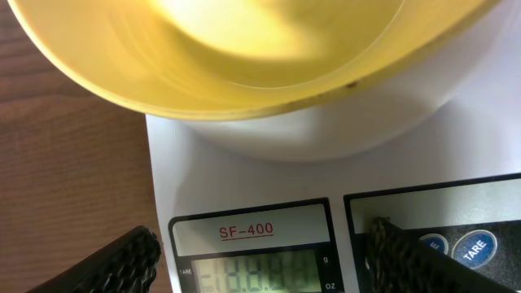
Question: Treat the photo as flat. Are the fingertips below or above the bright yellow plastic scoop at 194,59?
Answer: below

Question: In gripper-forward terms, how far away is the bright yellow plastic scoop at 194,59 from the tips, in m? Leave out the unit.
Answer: 0.026

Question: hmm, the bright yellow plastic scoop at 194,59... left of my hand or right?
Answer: left

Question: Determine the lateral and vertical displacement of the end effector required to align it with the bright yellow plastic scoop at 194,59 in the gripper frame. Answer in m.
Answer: left by 0.023, then up by 0.059

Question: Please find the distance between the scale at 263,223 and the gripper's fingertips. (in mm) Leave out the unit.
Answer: 10

